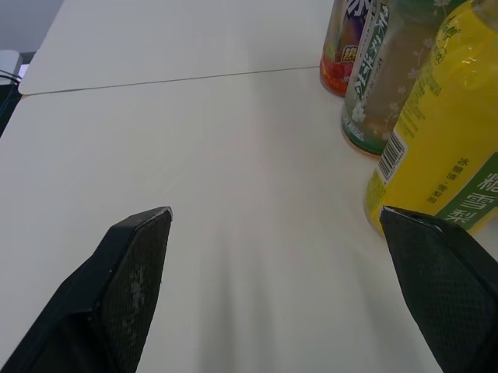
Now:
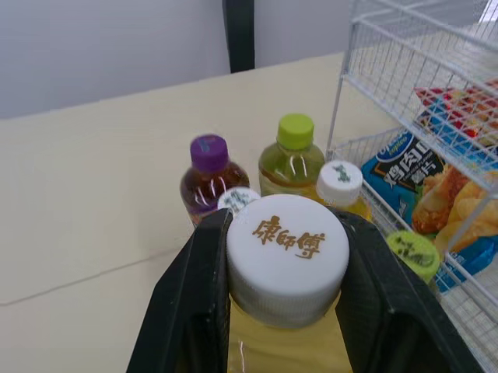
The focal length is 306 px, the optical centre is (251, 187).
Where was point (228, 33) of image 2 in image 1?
out of view
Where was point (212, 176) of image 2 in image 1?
out of view
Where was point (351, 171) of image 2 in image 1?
out of view
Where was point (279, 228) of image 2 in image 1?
moved
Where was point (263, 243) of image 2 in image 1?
moved
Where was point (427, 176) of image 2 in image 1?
out of view
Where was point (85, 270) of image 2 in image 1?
[179, 69]
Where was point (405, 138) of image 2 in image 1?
out of view
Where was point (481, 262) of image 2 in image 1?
out of view
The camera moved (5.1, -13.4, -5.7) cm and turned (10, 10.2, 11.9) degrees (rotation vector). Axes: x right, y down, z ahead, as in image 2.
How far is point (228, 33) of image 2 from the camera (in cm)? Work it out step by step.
Same point in image 1: out of view, so can't triangulate
Depth by eye ≈ 74.4 cm
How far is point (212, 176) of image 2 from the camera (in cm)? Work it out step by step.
Same point in image 1: out of view, so can't triangulate
Depth by eye ≈ 24.2 cm
